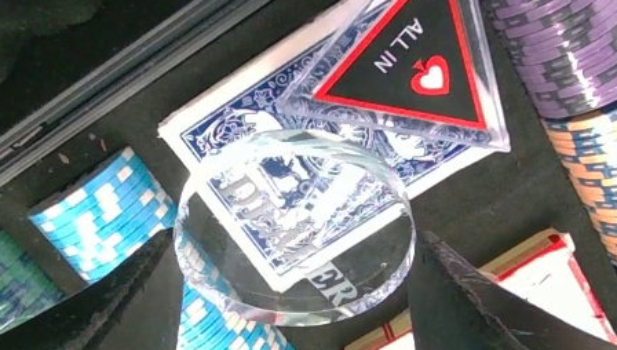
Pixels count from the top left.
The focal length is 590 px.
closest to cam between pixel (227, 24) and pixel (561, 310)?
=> pixel (227, 24)
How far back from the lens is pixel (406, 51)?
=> 16.7cm
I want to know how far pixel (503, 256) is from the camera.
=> 21.1cm
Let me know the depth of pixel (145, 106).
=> 18.1cm
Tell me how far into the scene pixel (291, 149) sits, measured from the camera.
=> 13.1cm
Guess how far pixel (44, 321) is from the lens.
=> 8.9cm
